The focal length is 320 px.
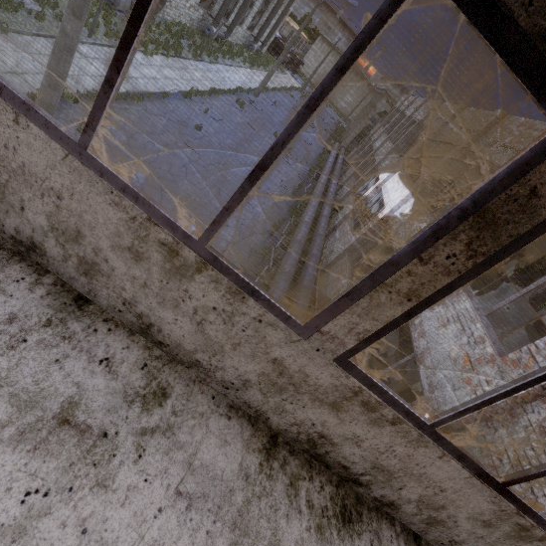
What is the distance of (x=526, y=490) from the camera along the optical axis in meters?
3.38

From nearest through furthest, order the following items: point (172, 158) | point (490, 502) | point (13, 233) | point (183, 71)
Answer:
point (13, 233) → point (490, 502) → point (172, 158) → point (183, 71)

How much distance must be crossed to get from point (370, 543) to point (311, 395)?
1.20 meters

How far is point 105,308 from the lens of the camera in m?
2.08

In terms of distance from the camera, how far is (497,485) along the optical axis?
2.11m

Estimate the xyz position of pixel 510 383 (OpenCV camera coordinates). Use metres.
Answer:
(1.30, 0.60, 1.70)

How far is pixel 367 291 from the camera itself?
5.17 feet

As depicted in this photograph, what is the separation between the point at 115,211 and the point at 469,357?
5.45 m

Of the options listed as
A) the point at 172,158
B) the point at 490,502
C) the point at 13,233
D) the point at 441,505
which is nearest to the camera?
the point at 13,233

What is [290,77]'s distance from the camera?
52285mm

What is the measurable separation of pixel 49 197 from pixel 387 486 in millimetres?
2879

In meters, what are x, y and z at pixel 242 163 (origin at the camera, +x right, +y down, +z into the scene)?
(-1.62, -5.90, 16.91)

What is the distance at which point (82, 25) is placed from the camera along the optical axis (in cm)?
811

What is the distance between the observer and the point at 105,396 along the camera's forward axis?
1.81m

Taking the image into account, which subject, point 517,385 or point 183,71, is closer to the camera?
point 517,385

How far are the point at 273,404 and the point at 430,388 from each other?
4195 millimetres

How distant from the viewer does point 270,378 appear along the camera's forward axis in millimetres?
2058

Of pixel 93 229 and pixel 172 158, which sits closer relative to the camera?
pixel 93 229

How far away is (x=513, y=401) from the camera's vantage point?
3920 millimetres

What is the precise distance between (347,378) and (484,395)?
30.4 inches

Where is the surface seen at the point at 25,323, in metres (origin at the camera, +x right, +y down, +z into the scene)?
(-1.30, 0.26, 1.78)

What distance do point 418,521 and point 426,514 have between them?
0.13 m

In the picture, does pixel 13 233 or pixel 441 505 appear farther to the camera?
pixel 441 505
